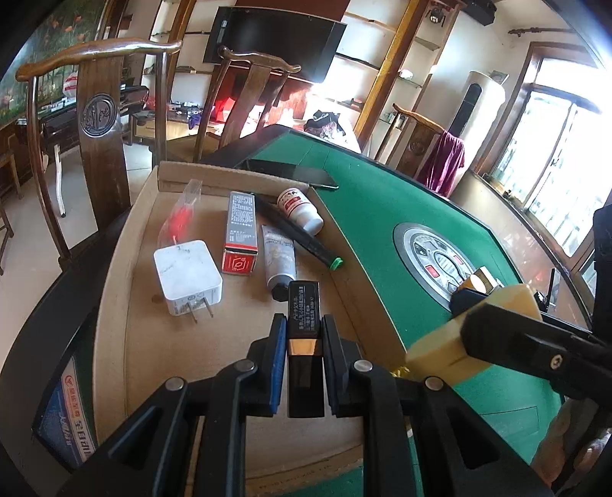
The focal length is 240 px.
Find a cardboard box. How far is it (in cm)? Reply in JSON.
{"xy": [241, 230], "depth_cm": 20.2}
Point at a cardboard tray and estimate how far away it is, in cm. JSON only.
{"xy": [145, 346], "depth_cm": 12.9}
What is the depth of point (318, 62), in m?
1.53
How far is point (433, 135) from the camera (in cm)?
108.4
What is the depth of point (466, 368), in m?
0.06
